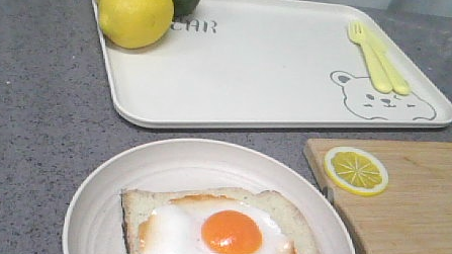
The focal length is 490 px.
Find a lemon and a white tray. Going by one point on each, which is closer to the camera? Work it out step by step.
Lemon: at (353, 168), depth ~ 44.0 cm
White tray: at (254, 62), depth ~ 57.1 cm
Compare the depths: 44.0 < 57.1
Closer: lemon
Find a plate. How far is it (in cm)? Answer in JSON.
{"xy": [171, 165], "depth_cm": 39.6}
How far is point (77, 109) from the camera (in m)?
0.437
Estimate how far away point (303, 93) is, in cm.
55.0
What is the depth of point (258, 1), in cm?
66.9
